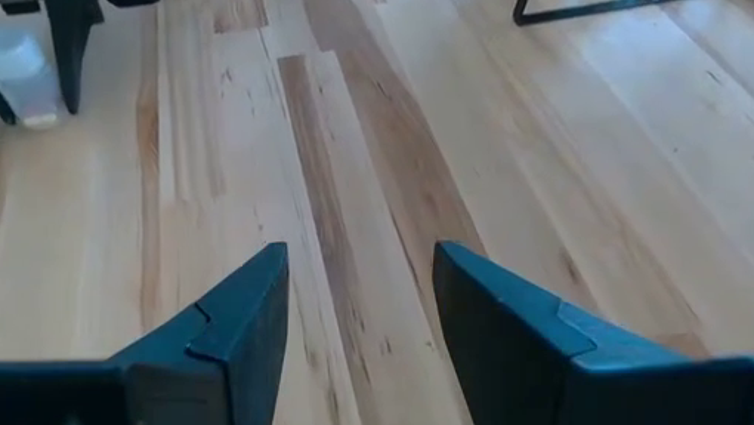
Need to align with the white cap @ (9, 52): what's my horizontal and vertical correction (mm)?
left 193mm, then up 28mm
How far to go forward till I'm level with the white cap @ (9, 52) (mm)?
187mm
